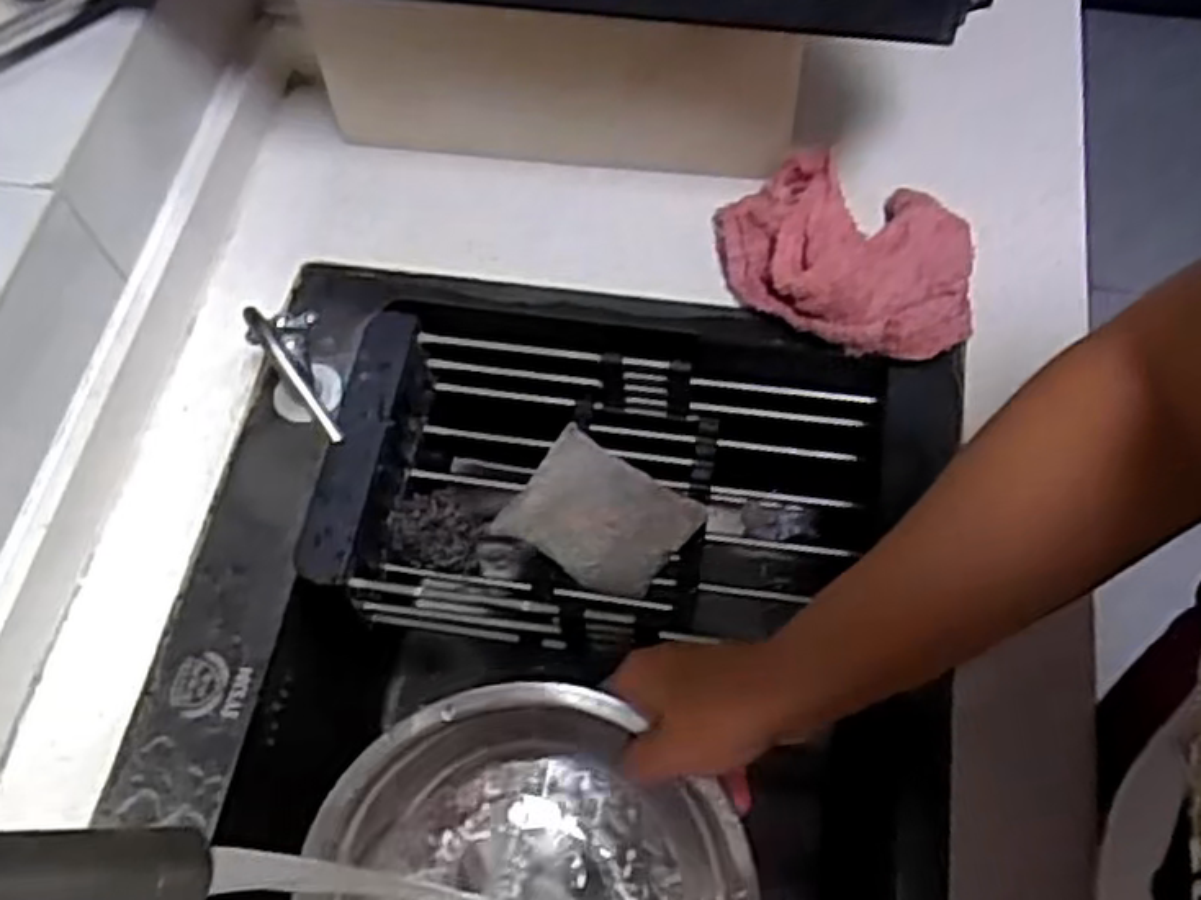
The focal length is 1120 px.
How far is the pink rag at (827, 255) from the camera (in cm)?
70.5
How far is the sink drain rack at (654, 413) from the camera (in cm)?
70.9
